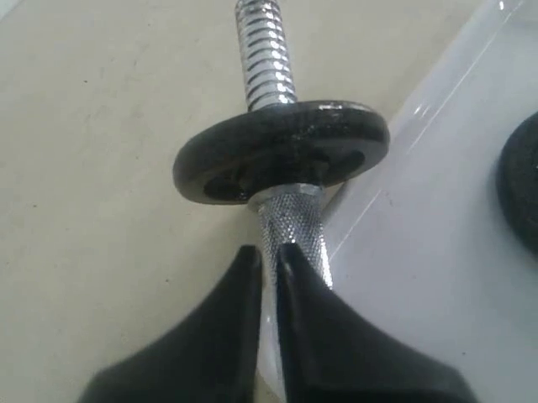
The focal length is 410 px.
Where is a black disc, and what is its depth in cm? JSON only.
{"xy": [318, 142], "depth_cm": 13.4}
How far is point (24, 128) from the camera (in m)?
0.28
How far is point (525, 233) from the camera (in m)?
0.18
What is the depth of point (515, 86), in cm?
21.8
